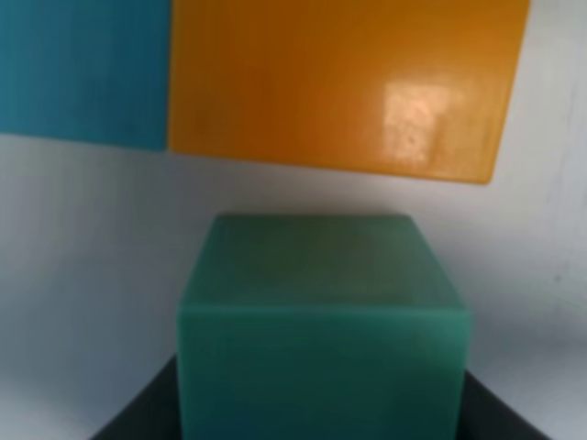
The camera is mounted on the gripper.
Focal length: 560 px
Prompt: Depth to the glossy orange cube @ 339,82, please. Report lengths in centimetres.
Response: About 7.0 cm.

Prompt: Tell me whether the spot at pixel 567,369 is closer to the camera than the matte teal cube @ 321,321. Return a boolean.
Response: False

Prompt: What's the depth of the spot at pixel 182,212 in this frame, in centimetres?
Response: About 10.9 cm.

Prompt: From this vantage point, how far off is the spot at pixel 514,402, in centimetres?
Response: About 12.5 cm.

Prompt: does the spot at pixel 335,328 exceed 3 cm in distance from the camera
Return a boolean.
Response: True

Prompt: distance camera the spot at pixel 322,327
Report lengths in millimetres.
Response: About 76 mm.

